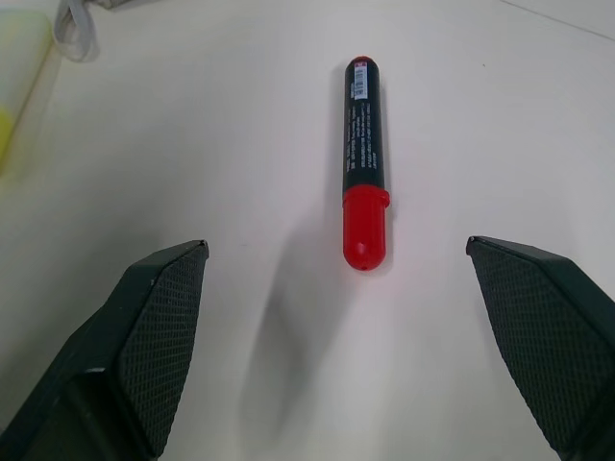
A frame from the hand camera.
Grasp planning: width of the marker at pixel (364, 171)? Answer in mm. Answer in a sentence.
The width of the marker at pixel (364, 171) is 16 mm.
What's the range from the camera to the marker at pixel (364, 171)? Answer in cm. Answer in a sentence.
From where the picture was taken, the marker at pixel (364, 171) is about 14.7 cm away.
